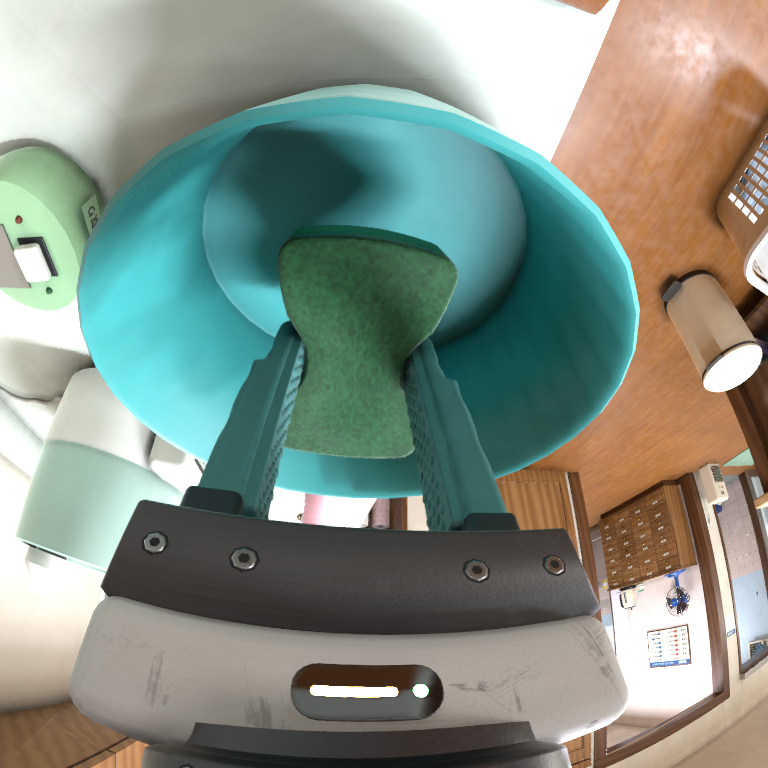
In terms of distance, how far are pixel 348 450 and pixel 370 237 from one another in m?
0.09

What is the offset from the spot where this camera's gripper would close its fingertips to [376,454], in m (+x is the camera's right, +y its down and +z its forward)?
(0.009, 0.049, 0.008)

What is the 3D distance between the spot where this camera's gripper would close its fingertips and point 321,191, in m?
0.08

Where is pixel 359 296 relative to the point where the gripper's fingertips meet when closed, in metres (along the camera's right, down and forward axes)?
(0.004, -0.014, -0.031)

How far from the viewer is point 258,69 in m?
0.12

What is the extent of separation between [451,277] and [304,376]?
0.07m

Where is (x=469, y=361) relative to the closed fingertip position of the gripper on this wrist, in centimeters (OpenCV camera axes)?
(6.8, 0.2, 8.0)

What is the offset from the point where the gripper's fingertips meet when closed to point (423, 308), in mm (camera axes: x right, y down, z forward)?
(27, -10, -28)

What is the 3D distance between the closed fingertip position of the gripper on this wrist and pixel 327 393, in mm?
26

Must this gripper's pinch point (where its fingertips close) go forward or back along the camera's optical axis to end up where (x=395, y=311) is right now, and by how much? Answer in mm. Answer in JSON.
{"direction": "back", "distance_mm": 28}

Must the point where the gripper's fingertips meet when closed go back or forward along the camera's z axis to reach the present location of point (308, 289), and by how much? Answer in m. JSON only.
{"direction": "back", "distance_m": 0.034}

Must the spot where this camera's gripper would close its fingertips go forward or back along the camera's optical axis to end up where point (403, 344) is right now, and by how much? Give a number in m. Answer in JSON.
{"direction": "back", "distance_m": 0.021}

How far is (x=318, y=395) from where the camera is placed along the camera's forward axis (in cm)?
15.6

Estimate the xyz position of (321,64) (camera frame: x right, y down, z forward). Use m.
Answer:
(-0.026, -0.134, 0.124)

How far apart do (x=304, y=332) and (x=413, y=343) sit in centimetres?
4.1

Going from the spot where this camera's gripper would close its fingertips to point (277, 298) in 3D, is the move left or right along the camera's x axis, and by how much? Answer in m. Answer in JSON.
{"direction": "left", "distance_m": 0.053}

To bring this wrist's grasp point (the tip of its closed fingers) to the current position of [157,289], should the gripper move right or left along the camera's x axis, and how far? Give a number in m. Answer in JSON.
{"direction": "left", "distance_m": 0.096}

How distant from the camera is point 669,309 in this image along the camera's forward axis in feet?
3.74

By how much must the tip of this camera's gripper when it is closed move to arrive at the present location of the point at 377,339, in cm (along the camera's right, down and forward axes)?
(1.0, 0.0, -2.2)

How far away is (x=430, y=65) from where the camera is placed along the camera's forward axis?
124 mm
